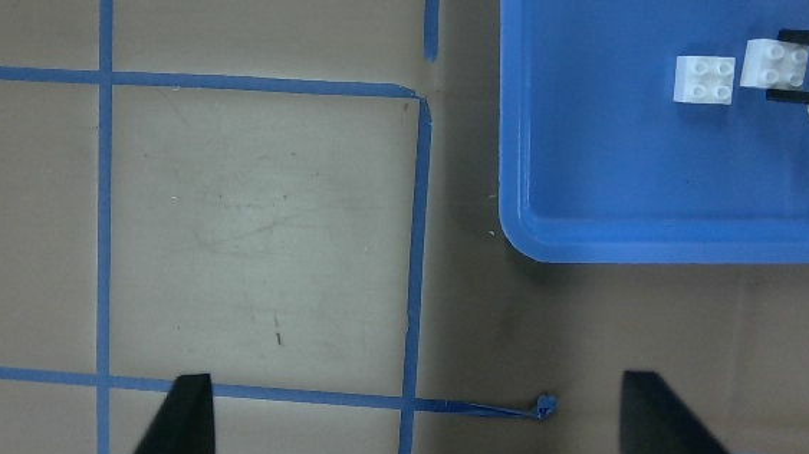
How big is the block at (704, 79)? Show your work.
True span ≈ 3.8 cm
Endpoints: (676, 78), (733, 81)
Span in the image = √((733 − 676)² + (81 − 78)²) = 57 px
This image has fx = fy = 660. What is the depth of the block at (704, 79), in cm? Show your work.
Depth = focal length × true span ÷ span in the image = 660 × 3.8 ÷ 57 = 44.0 cm
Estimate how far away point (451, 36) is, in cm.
48.2
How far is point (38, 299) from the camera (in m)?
0.524
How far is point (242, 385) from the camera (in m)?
0.521
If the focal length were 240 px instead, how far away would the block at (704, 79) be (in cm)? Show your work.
Depth = focal length × true span ÷ span in the image = 240 × 3.8 ÷ 57 = 16.0 cm
